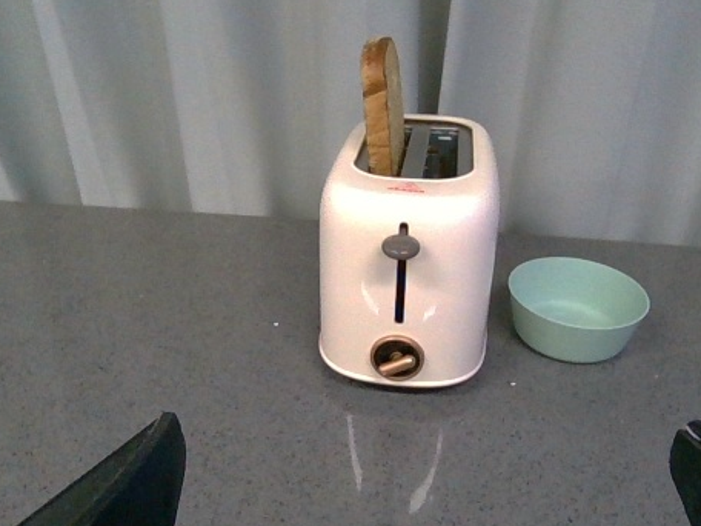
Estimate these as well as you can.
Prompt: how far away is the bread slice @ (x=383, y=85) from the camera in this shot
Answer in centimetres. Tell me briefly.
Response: Measured from the camera, the bread slice @ (x=383, y=85) is 44.1 cm away.

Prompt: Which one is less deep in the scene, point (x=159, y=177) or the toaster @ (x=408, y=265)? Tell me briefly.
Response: Looking at point (x=159, y=177) and the toaster @ (x=408, y=265), what sits nearer the lens is the toaster @ (x=408, y=265).

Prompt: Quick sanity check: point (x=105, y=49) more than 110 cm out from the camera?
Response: No.

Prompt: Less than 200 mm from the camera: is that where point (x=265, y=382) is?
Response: No.

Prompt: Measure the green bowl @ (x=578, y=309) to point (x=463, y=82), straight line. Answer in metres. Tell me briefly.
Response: Point (x=463, y=82) lies at a distance from the green bowl @ (x=578, y=309) of about 0.263 m.

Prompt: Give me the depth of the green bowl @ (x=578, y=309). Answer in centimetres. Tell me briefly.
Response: From the viewpoint of this photo, the green bowl @ (x=578, y=309) is 57.7 cm away.

